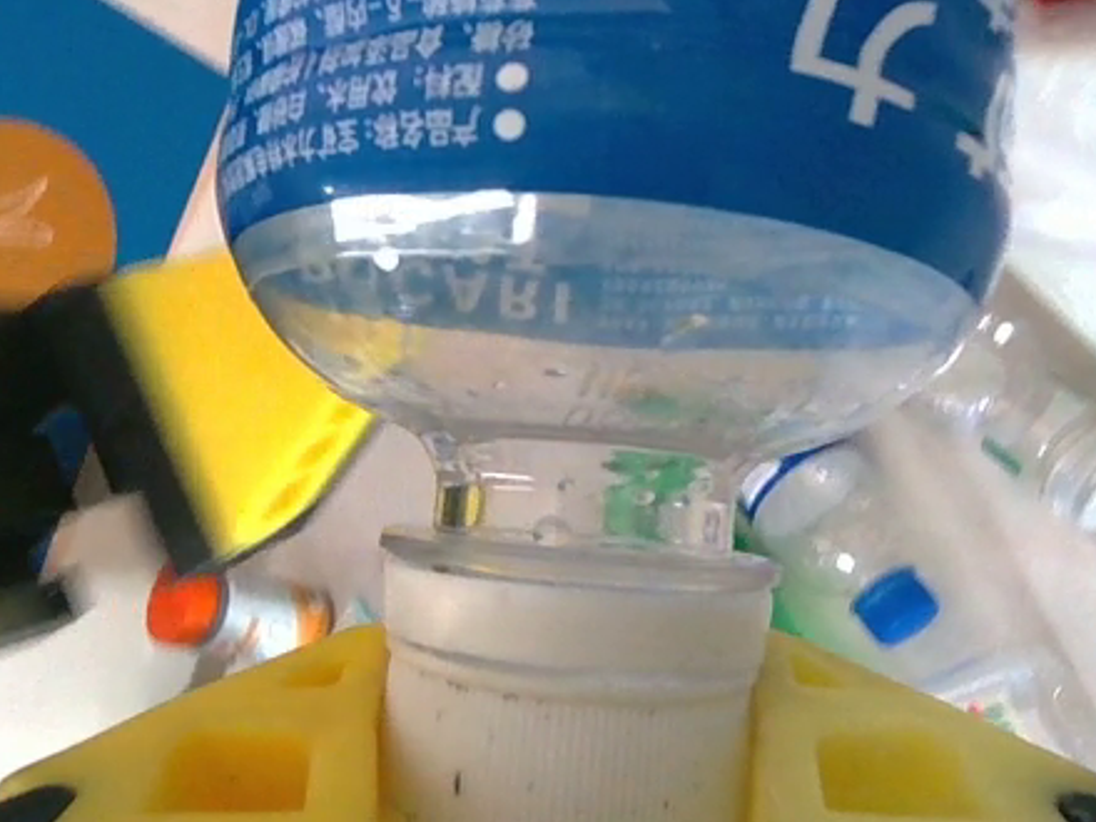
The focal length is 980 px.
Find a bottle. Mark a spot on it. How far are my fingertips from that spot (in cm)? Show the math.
Where the fingertips would meet: at (564, 684), depth ~ 9.4 cm
Bottle: at (536, 48), depth ~ 5.7 cm
Ahead = object depth - fingertip depth = 5.7 - 9.4 = -3.7 cm
Right of the fingertips ~ -0.2 cm
Down from the fingertips ~ -5.0 cm
Straight-line distance = sqrt(ahead**2 + right**2 + down**2) = sqrt((-3.7)**2 + (-0.2)**2 + (-5.0)**2) = 6.2 cm
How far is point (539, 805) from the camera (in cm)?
6.4
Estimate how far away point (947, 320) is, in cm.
6.8
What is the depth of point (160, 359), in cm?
18.2
